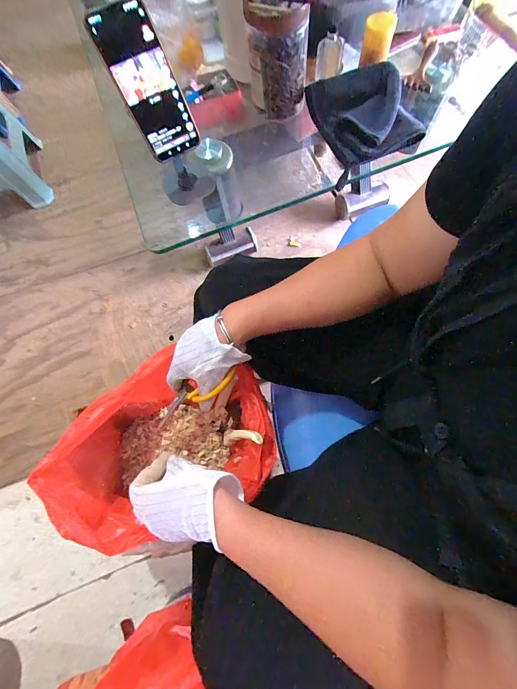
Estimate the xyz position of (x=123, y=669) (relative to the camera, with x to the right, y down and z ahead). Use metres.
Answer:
(-0.178, 0.430, 0.442)

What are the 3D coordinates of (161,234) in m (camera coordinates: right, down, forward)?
(-0.318, -0.369, 0.960)

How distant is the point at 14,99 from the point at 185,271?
1166 millimetres

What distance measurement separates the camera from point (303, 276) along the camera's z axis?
1.239 feet

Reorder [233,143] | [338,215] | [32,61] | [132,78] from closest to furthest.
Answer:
[132,78], [233,143], [338,215], [32,61]

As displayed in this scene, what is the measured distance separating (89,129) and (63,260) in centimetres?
57.9

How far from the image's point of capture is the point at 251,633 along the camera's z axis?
14.15 inches

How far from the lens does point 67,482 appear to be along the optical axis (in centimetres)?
40.9

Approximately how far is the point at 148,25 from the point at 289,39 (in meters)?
0.197

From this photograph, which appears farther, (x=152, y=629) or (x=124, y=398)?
(x=152, y=629)

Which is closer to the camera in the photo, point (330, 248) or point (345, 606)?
point (345, 606)

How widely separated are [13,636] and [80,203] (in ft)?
3.960

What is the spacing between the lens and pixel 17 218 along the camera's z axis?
41.11 inches

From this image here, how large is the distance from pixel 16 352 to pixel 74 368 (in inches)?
7.33

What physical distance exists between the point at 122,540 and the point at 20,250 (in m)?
1.034

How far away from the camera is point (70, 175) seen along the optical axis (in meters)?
1.111

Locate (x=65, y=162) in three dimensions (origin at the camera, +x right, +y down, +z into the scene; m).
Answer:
(-0.748, -0.718, 1.126)

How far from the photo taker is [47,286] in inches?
37.54

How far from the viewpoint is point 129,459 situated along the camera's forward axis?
0.566 meters

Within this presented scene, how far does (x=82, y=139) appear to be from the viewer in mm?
1123

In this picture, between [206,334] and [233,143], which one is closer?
[206,334]

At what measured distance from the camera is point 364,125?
0.439 meters

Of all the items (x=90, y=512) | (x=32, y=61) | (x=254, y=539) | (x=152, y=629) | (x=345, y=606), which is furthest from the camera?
(x=32, y=61)
